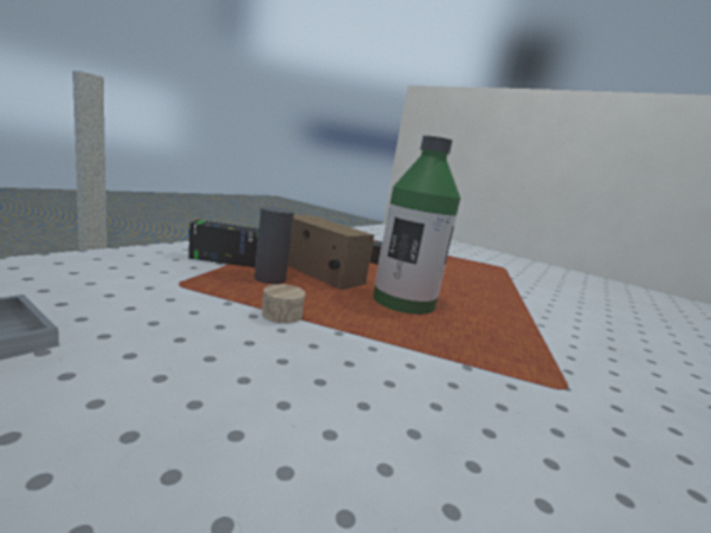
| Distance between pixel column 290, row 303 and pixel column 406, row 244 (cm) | 12.6 |
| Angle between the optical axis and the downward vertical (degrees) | 75 |
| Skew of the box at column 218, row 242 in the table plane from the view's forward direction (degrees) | 85 |
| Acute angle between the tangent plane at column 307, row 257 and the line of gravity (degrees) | 0 |
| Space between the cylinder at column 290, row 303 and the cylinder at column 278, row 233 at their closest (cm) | 6.0 |
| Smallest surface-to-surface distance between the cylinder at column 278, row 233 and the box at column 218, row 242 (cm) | 1.7 |
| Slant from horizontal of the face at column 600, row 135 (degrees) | 90 |
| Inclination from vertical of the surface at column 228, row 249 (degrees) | 0 |
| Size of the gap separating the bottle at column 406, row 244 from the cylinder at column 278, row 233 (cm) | 9.7 |
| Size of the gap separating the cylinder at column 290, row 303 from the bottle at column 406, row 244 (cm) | 9.2 |
